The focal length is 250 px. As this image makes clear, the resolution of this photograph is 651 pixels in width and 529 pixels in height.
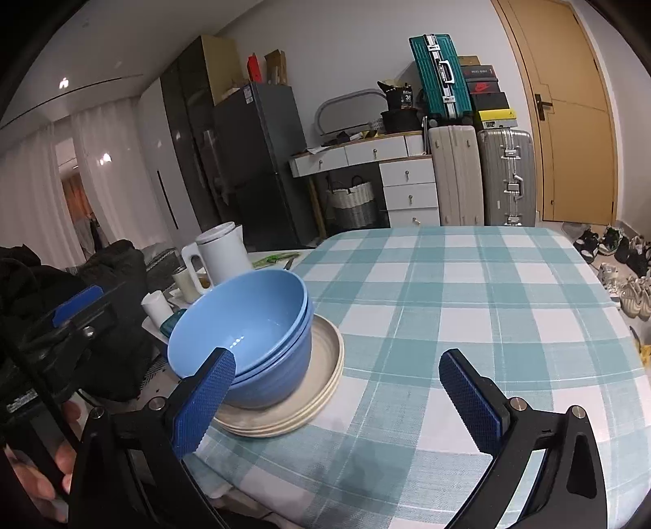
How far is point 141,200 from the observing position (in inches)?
88.51

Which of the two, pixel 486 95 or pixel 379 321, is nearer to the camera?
pixel 379 321

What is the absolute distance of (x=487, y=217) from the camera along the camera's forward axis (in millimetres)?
1331

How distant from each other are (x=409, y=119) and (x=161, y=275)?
179.5 centimetres

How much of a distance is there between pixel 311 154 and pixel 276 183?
0.36 meters

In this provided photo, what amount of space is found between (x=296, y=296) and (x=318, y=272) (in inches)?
11.40

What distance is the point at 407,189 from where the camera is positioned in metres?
1.46

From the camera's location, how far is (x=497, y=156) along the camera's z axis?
1.08 m

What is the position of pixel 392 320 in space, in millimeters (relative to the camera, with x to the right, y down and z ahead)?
(82, 58, 365)

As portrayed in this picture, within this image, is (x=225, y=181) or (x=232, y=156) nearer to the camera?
(x=232, y=156)

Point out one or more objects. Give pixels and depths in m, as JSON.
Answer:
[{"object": "checked table", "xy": [468, 309], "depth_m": 0.338}]

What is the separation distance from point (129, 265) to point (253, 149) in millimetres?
1223

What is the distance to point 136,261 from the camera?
1.16m

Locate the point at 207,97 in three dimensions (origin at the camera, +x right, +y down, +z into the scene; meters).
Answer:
(-1.172, -1.664, 1.563)

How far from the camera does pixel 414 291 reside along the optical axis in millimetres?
418

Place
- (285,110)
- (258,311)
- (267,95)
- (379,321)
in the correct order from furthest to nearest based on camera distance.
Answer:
(285,110), (267,95), (379,321), (258,311)

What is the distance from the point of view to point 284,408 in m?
0.25

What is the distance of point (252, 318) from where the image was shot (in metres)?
0.31
